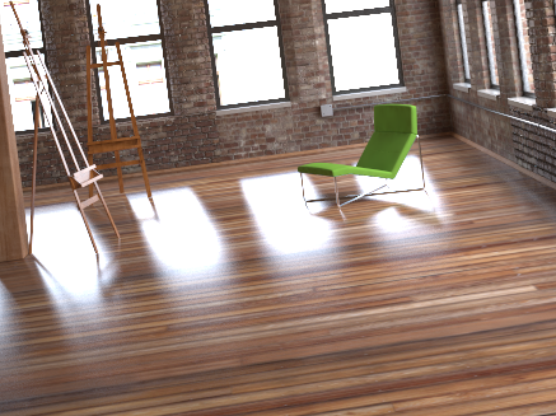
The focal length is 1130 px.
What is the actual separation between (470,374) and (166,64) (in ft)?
32.1

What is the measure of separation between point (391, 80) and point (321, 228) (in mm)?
5671

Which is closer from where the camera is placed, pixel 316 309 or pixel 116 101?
pixel 316 309

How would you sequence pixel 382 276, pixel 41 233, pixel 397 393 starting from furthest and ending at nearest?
pixel 41 233, pixel 382 276, pixel 397 393

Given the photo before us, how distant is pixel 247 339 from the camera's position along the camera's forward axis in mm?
6284

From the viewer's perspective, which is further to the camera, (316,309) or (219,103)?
(219,103)

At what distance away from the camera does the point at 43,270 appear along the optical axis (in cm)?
903

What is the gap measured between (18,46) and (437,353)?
32.8 feet

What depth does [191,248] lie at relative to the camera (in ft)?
29.8

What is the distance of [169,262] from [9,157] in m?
1.83

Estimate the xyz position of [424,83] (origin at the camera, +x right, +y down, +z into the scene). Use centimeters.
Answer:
(187, -159, 1432)

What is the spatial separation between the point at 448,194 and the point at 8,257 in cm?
377

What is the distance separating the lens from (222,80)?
14.4m

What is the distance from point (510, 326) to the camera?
19.1ft

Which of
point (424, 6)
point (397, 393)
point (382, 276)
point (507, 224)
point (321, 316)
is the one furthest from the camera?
point (424, 6)

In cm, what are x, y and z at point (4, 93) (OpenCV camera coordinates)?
(-226, -95, 948)

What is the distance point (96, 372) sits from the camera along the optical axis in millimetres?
6077

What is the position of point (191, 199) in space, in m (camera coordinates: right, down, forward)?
(-0.88, -0.10, 11.78)

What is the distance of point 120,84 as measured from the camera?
14.4 m

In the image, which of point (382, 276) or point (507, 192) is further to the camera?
point (507, 192)

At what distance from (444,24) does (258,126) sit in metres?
2.68

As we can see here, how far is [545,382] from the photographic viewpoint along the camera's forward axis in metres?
4.94

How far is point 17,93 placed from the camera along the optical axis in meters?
14.4
